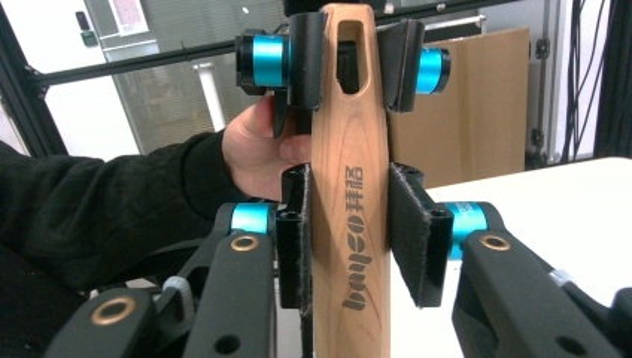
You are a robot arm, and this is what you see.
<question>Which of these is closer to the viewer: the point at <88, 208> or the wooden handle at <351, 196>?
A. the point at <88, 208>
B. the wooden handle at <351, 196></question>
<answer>B</answer>
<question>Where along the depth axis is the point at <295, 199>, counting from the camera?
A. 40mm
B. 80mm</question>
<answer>B</answer>
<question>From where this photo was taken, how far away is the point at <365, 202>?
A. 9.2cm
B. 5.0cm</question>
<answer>A</answer>
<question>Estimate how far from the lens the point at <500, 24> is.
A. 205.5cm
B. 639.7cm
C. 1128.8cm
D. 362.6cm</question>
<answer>A</answer>
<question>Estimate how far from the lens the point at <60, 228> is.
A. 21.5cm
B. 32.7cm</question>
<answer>B</answer>
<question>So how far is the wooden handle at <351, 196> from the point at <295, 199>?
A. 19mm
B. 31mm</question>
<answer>A</answer>
